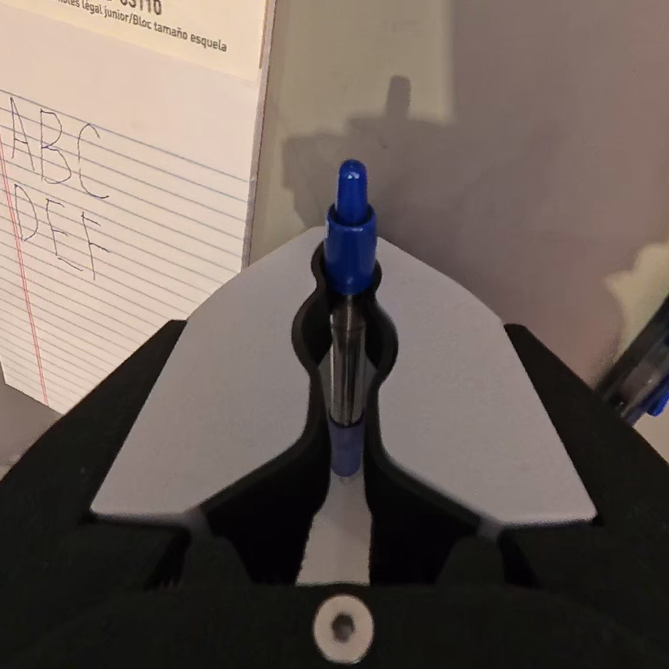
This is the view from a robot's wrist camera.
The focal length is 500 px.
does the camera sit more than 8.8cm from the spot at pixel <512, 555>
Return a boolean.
false
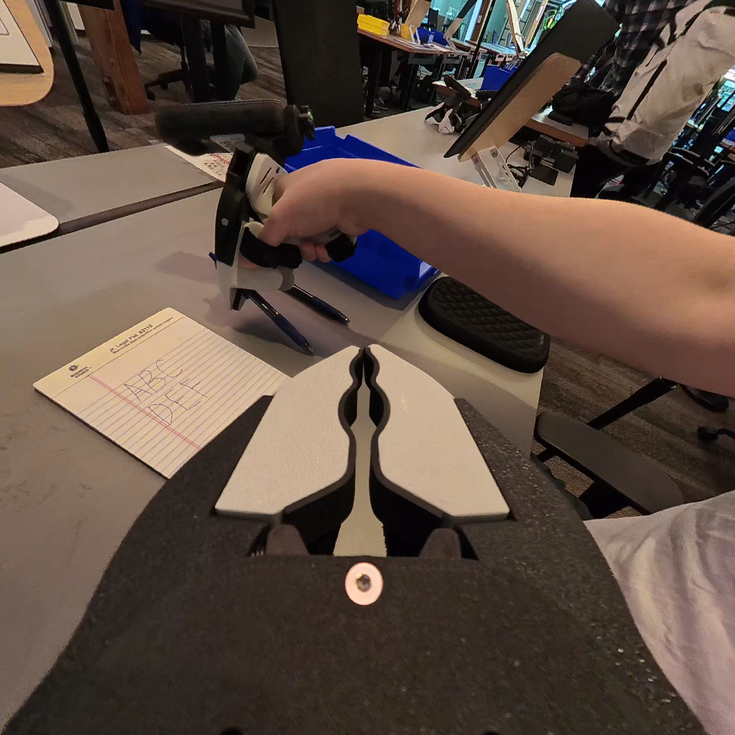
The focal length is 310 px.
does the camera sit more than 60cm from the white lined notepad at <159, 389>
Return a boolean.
false
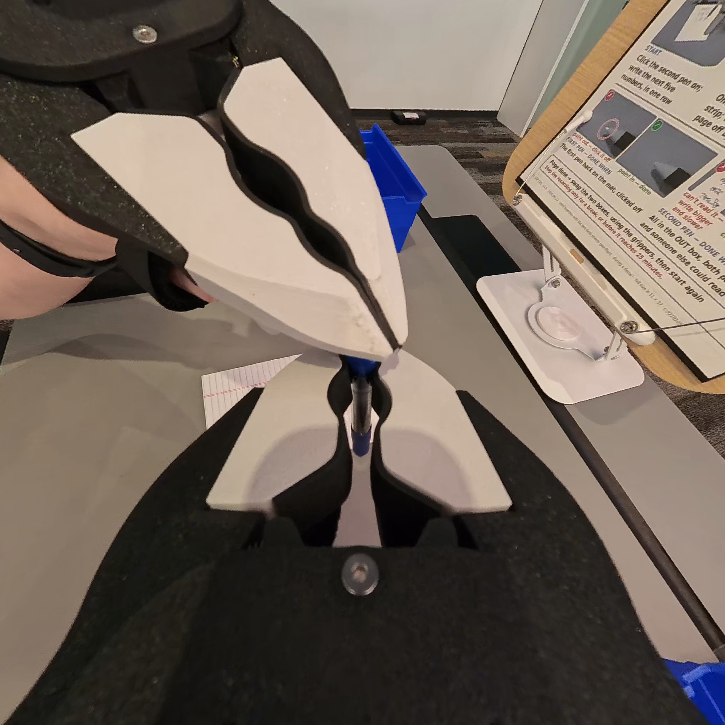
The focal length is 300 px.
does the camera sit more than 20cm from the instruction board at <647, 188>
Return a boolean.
true
